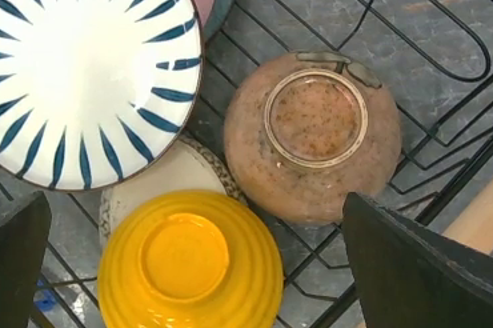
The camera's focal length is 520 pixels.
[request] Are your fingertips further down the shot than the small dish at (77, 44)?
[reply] Yes.
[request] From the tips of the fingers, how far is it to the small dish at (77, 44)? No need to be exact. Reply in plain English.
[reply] Something like 28 cm.
